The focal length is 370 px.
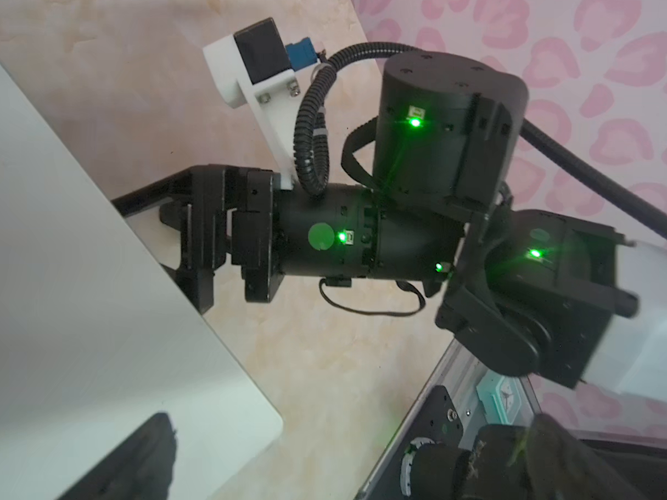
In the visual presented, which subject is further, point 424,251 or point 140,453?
point 424,251

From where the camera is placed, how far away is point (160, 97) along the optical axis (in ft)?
0.987

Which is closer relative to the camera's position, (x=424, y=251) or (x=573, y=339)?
(x=573, y=339)

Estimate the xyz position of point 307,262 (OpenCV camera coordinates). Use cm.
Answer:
(-1.4, 0.6, 21.1)

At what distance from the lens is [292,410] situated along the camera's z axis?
0.332m

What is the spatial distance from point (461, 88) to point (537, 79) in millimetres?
391

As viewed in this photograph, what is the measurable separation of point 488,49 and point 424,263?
406 mm

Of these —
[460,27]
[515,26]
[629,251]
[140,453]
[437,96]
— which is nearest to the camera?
[140,453]

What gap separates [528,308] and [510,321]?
1.1 centimetres

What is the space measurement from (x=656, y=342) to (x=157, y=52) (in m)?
0.375

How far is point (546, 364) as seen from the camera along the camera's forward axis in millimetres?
186

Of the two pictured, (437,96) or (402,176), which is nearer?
(437,96)

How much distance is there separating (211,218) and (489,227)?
0.141 m

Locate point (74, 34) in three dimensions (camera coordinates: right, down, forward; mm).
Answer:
(-188, -147, 267)

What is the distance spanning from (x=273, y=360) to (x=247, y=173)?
186 mm

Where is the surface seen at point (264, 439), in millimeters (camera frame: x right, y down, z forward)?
(-33, 84, 186)

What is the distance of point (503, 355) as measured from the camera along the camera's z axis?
0.605 ft

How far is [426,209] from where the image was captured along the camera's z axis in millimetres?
192

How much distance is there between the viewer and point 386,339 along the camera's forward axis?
0.424m

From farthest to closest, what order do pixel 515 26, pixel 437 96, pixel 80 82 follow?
1. pixel 515 26
2. pixel 80 82
3. pixel 437 96

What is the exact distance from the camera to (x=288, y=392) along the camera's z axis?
0.333m

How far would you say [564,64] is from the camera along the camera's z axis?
43.0cm

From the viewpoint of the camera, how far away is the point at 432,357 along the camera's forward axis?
0.473 metres
